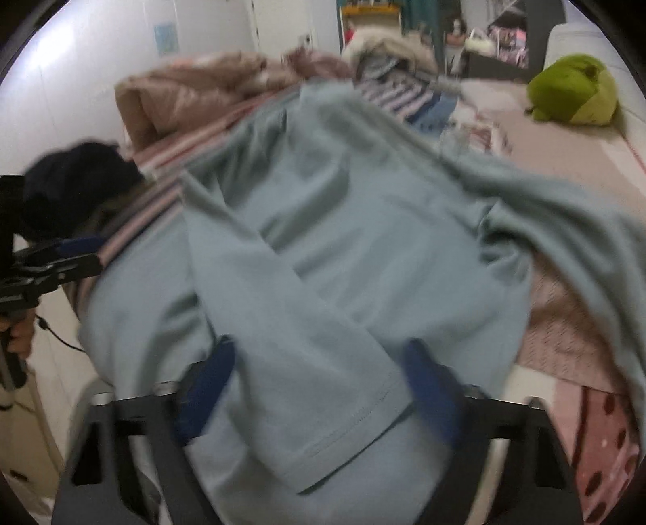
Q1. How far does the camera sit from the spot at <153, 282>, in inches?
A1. 7.5

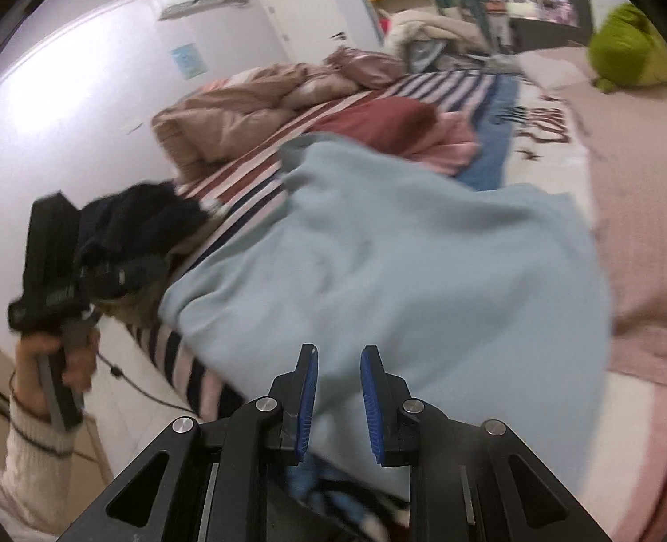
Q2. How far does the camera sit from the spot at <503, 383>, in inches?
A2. 4.6

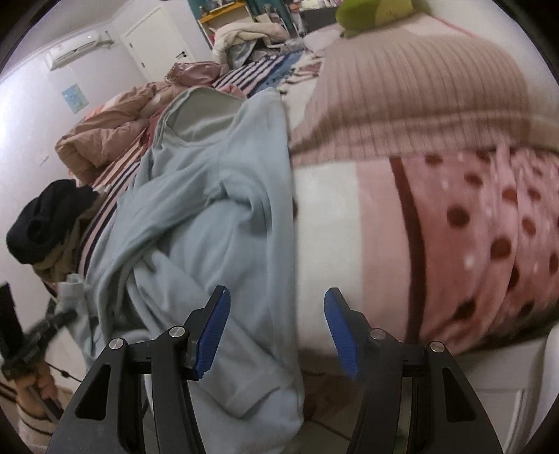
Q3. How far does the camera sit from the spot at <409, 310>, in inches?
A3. 4.2

